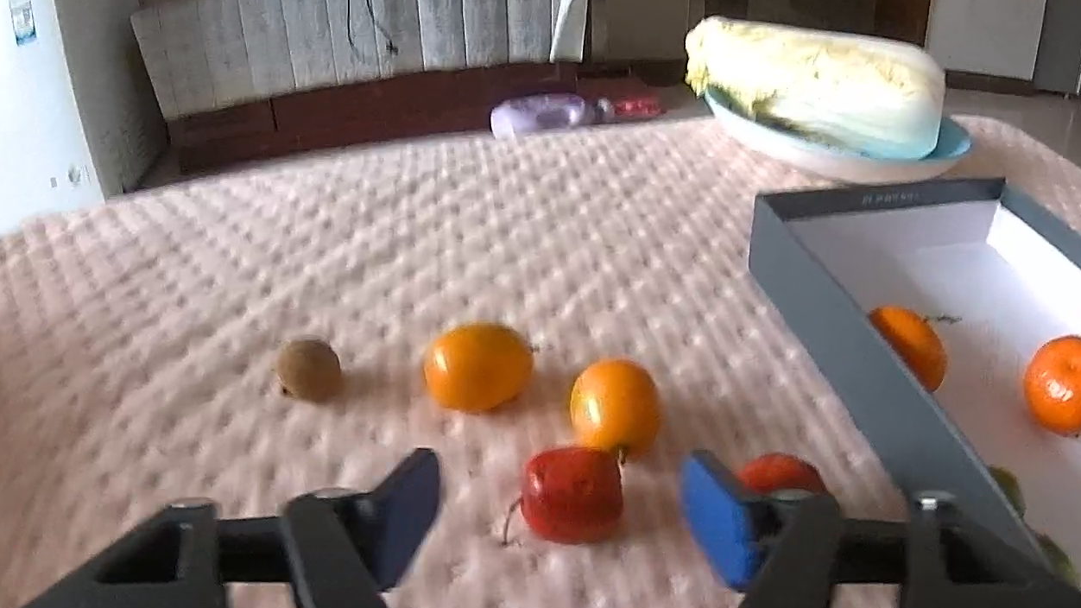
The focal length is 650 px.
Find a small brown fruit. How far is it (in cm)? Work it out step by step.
Pixel: (308, 365)
Endpoints: (308, 338), (308, 401)
Size in the image = 401 - 338 = 63 px
True size ≈ 2.4 cm
Depth = focal length · true size / size in the image = 650 · 2.4 / 63 = 24.8 cm
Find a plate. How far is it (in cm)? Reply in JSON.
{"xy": [817, 159], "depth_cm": 36.6}
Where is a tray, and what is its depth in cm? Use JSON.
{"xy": [976, 264], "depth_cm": 30.6}
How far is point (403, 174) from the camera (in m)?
0.40
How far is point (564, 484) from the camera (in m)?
0.18
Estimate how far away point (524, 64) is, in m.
1.61
